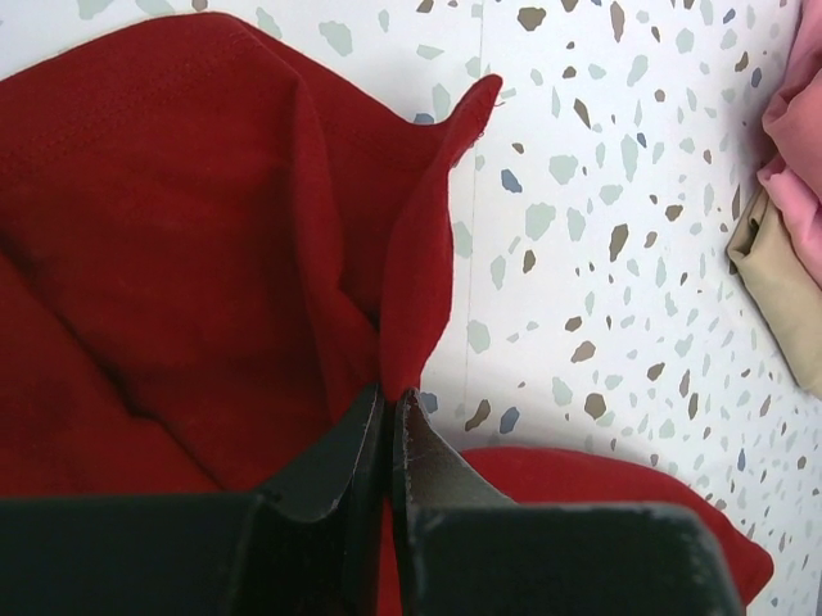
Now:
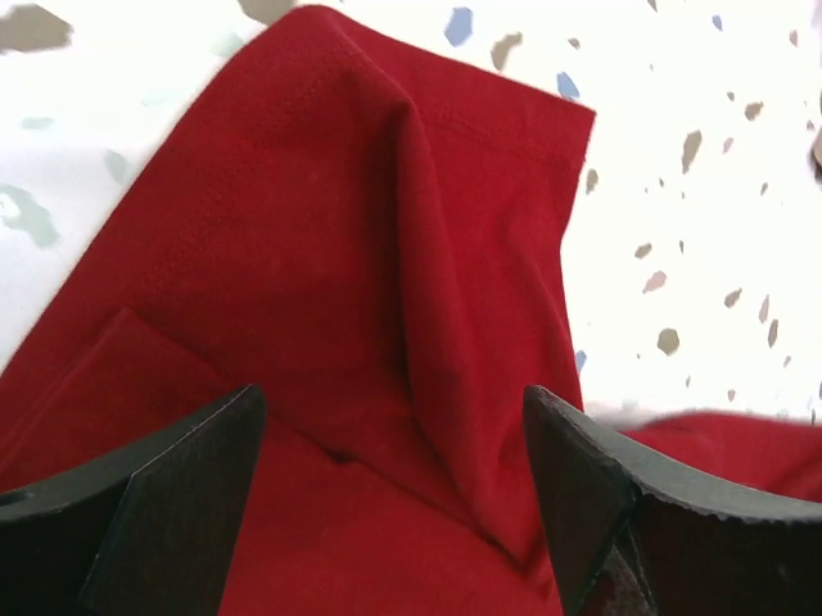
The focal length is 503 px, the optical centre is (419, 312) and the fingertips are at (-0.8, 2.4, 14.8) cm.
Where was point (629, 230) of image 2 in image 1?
[561, 304]
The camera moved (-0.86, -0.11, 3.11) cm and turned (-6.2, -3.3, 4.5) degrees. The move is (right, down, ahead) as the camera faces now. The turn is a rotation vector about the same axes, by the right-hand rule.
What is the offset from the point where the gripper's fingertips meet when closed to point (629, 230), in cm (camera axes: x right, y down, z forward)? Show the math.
Same point in image 1: (561, 304)
Lens distortion: small
Without the rotation = (561, 304) rotated by (6.2, 3.3, -4.5) degrees = (591, 236)
Parallax in x = 591 − 629 = -38 px
Pixels from centre = 591 − 419 = 172 px
Depth = (focal length × move right − pixels from centre × move ahead) / parallax = (503 × (-0.86) − 172 × 3.11) / (-38) = (-432.58 − 534.92) / (-38) = -967.5 / (-38) = 25.5 cm
Right of the camera ≈ 10.8 cm
Down from the camera ≈ -4.2 cm
From the fingertips = (right, down, depth) − fingertips = (10.8, -4.2, 25.5) − (-0.8, 2.4, 14.8) = (11.6, -6.6, 10.7) cm
Between the fingers? no
